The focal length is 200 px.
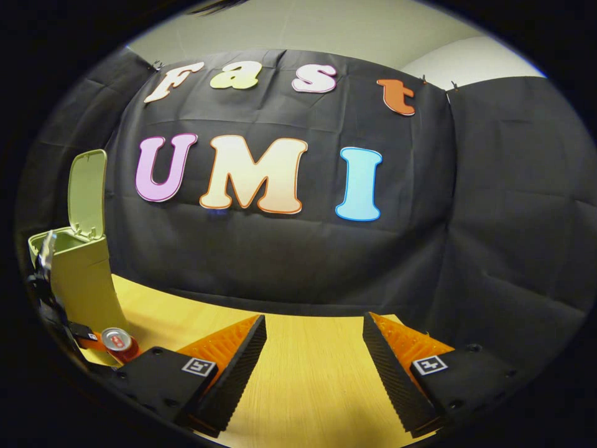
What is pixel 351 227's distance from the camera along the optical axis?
68.3 cm

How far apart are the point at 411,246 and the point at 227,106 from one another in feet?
3.108

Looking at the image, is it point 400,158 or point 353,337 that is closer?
point 353,337

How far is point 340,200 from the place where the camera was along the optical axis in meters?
0.676

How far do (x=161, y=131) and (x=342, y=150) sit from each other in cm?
72.0

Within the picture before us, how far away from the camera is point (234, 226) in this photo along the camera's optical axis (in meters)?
0.650

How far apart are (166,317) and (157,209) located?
0.426 metres

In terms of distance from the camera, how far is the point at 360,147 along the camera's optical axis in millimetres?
677

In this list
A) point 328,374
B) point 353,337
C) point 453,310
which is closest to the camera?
point 328,374

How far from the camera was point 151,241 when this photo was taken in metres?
0.626

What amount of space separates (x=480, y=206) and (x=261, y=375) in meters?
0.977

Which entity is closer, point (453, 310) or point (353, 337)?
point (353, 337)

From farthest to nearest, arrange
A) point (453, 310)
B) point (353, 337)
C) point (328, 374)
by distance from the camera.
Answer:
1. point (453, 310)
2. point (353, 337)
3. point (328, 374)

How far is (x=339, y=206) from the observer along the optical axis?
67.6 cm

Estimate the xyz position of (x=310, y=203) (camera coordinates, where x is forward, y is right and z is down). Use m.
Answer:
(0.667, 0.040, -0.079)

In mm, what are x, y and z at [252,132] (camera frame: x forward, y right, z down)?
(643, -161, -363)

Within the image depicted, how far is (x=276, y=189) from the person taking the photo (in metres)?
0.654

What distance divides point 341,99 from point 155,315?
41.58 inches

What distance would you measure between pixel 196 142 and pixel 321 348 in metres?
0.816

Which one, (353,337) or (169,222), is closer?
(353,337)

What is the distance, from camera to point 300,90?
0.660 m

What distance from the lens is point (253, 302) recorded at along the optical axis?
0.684 meters

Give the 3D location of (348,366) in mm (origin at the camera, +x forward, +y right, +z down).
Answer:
(318, 100, 331)
